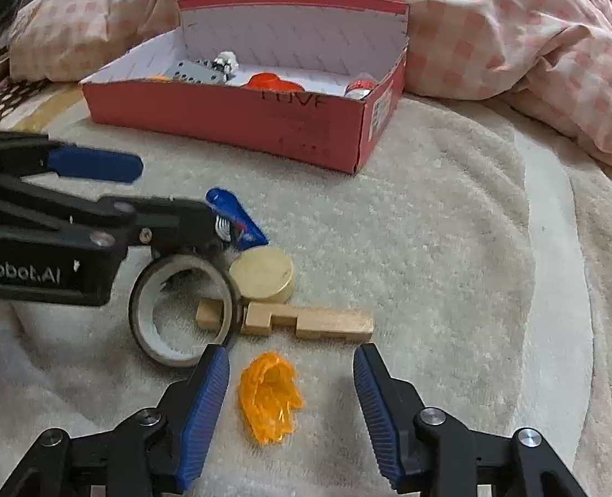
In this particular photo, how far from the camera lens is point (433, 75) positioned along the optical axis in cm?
28.2

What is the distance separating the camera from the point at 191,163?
225 mm

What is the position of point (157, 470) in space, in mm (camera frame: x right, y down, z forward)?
(-32, 48, 57)

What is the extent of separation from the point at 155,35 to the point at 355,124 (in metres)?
0.37

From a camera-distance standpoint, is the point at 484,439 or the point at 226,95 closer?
the point at 484,439

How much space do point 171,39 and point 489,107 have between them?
372 millimetres

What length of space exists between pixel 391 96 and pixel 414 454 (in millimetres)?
243

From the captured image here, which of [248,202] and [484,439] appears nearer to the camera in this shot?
[484,439]

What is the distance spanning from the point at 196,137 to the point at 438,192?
18.1 centimetres

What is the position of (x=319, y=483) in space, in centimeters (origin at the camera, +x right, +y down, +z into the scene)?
(0.6, 8.6, 10.3)

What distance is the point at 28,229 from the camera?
0.07m

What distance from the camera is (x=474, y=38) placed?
240mm

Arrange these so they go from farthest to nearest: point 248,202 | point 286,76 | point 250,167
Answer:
point 286,76 > point 250,167 > point 248,202

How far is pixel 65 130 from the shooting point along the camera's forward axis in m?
0.28

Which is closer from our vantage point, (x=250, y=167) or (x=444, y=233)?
(x=444, y=233)

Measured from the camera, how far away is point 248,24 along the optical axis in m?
0.31

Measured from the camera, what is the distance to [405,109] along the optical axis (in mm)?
276

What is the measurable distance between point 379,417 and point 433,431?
18mm

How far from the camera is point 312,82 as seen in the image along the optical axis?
305 mm

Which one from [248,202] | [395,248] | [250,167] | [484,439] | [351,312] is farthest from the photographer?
[250,167]

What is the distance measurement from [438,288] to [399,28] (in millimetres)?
246

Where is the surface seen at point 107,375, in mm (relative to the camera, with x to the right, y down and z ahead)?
(-90, 57, 127)

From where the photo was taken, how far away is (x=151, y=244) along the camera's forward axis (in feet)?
0.38
